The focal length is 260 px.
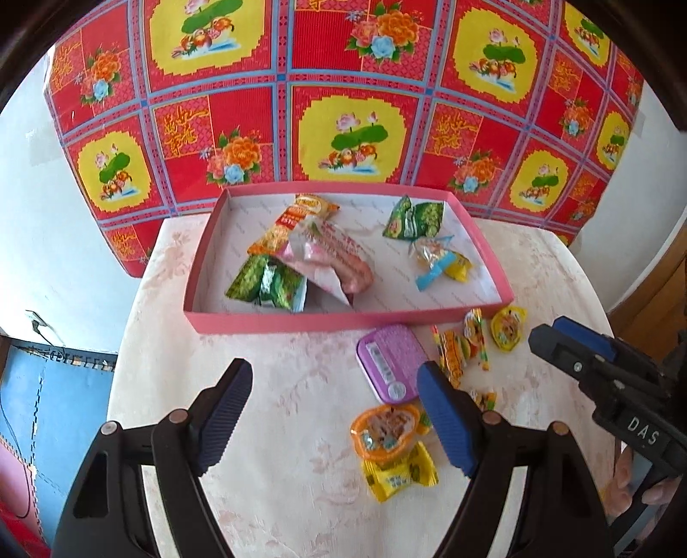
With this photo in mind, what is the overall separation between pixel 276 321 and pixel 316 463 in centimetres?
10.3

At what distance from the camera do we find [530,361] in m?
0.197

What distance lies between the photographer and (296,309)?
0.601ft

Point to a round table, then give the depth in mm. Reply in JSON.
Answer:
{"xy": [275, 451], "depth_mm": 148}

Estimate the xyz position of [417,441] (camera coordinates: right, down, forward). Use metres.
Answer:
(0.054, 0.096, 0.143)

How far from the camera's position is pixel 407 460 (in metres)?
0.135

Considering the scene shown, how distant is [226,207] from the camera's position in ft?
0.900

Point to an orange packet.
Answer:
(296, 217)

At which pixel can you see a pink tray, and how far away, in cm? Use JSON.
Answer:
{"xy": [344, 322], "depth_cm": 19.2}

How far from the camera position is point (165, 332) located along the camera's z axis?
0.624 feet

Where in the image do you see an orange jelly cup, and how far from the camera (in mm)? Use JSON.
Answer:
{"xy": [387, 429], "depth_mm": 147}

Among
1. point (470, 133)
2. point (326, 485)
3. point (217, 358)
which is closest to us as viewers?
point (326, 485)

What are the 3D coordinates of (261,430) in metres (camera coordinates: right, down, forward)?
(-0.048, 0.093, 0.156)

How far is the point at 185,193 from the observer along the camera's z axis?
0.879ft

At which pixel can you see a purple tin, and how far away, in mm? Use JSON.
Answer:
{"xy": [391, 363], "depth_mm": 175}

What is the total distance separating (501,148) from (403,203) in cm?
16.4

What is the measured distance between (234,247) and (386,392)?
19.8 cm

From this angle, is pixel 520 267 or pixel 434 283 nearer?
pixel 434 283

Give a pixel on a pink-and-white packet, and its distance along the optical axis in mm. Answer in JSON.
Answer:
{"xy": [331, 258], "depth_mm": 180}

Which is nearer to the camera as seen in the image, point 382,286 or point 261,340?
point 261,340

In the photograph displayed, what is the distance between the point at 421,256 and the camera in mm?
227

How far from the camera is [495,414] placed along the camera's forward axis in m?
0.070

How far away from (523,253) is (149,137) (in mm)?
493
